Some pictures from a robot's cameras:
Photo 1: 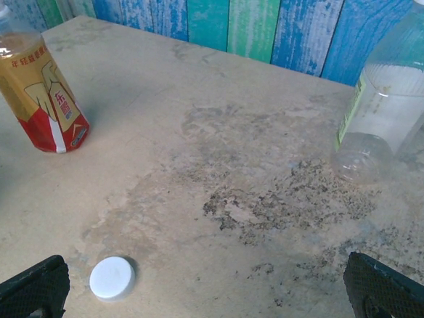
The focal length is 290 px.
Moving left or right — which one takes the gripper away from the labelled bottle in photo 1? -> Right.
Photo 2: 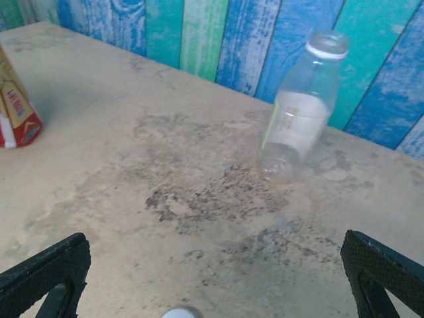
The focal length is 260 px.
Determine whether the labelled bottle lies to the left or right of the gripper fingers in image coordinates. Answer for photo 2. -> Right.
